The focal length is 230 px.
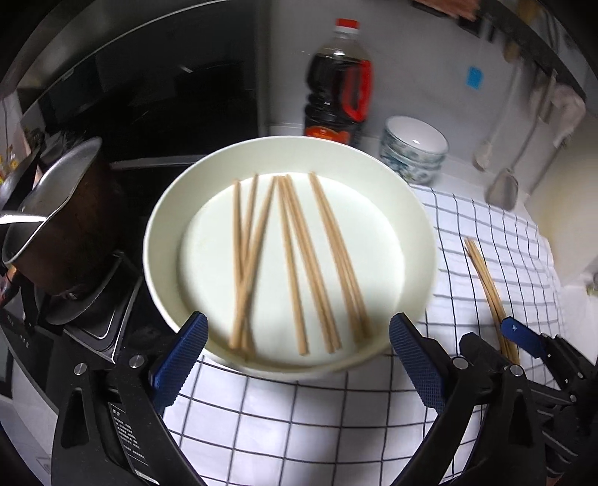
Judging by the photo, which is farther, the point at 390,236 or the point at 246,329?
the point at 390,236

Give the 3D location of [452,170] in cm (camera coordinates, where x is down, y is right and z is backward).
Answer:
(-17.9, 34.4, -40.9)

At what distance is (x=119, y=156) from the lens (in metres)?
0.380

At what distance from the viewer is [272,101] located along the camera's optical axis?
0.368 m

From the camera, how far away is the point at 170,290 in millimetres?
188

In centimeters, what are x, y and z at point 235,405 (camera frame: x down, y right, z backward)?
(14.4, -5.9, -17.1)

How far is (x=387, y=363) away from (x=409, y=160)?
28.8 centimetres

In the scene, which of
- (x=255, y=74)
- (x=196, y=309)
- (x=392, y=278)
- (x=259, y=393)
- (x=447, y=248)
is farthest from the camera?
(x=447, y=248)

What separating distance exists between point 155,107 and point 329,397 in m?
0.502

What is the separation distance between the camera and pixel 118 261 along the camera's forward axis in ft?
0.651

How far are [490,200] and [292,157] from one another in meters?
0.422

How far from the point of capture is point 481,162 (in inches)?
14.27

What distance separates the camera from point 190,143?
0.360 metres

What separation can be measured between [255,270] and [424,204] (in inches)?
11.11

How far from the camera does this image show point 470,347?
110 mm

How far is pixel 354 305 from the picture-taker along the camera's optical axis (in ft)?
0.705

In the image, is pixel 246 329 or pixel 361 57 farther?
pixel 361 57

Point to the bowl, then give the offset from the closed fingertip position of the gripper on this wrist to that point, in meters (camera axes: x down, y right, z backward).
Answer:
(165,209), offset (-0.077, -0.143, -0.082)
